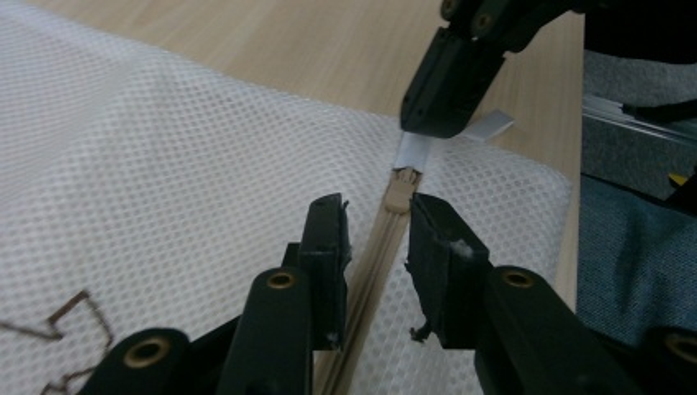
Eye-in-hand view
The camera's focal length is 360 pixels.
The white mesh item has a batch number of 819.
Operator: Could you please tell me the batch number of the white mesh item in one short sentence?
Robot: The batch number of the white mesh item is 819.
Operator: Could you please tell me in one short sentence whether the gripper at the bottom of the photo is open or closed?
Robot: The gripper is open, with a gap between its two jaws.
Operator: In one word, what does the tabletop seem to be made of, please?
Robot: Wood
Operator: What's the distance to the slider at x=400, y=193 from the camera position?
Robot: 15.4 centimeters
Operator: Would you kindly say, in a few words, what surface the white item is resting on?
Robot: A light wood-look tabletop
